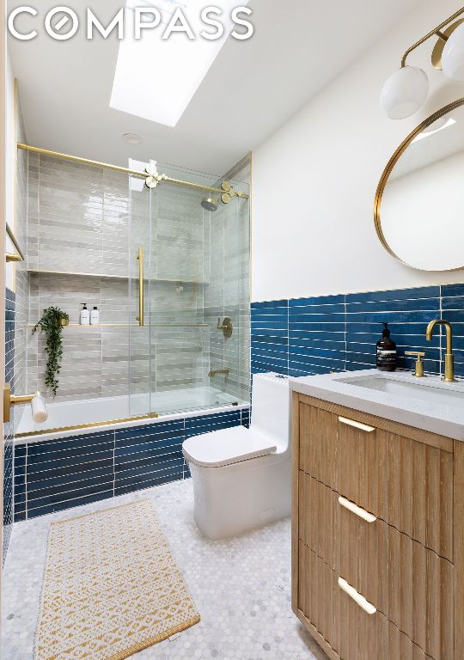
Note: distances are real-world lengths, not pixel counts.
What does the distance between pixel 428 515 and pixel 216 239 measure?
229 centimetres

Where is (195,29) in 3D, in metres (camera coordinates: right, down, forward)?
(-0.18, -1.48, 1.59)

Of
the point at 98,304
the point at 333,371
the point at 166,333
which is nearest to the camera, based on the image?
the point at 333,371

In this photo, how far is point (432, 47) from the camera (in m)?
1.33

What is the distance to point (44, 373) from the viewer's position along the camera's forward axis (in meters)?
2.72

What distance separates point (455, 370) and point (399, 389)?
21cm

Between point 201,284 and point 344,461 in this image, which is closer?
point 344,461

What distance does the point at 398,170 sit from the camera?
1.45m

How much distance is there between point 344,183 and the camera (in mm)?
1729

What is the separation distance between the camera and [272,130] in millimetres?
2254

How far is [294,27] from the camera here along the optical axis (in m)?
1.50

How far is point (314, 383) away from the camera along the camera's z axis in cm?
112

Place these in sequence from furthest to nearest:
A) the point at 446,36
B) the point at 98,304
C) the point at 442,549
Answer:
the point at 98,304
the point at 446,36
the point at 442,549

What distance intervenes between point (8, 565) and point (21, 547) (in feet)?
0.39

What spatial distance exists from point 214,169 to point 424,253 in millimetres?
2097

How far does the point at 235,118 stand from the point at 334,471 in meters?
2.17

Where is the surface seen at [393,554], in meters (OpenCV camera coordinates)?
(0.41, 0.58, 0.83)

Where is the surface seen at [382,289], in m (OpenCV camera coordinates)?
(0.71, -0.19, 1.53)

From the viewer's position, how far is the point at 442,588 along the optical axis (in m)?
0.73

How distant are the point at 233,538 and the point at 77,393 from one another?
1.87 meters

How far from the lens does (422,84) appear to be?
1.24 m

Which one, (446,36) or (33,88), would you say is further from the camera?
(33,88)
